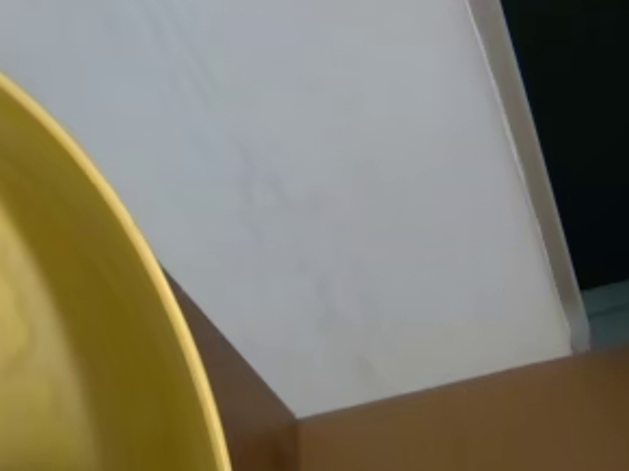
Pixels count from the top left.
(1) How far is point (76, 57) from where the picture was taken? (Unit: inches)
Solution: 22 inches
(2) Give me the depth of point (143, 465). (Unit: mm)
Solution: 116 millimeters
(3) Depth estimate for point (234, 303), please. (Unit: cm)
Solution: 79 centimeters
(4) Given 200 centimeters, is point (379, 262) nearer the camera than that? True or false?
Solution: true
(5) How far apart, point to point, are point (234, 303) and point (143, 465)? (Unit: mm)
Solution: 674 millimeters
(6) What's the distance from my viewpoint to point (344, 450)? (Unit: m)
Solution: 0.91 meters
